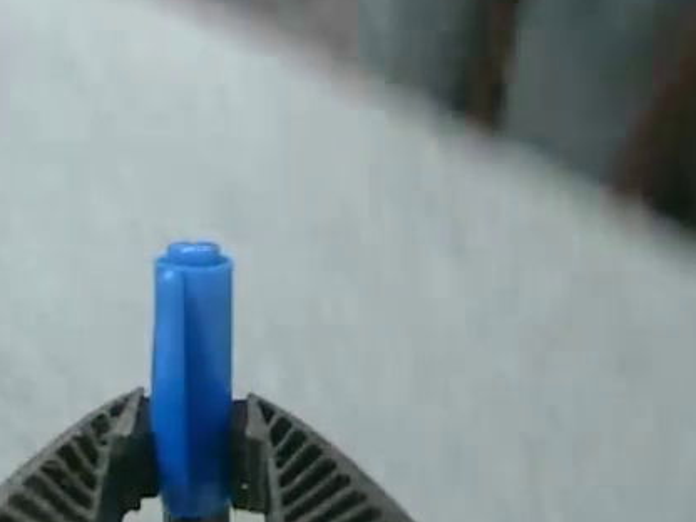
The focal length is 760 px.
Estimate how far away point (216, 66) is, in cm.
54.1
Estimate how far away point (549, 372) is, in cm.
39.1
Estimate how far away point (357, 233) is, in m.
0.449
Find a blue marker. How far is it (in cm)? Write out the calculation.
Location: (193, 273)
Opposite edges: (161, 483), (228, 484)
Apparent span = √((228 − 161)² + (484 − 483)²) = 67 px
Real span ≈ 1.2 cm
Distance = focal length × real span / apparent span = 760 × 1.2 / 67 = 13.6 cm
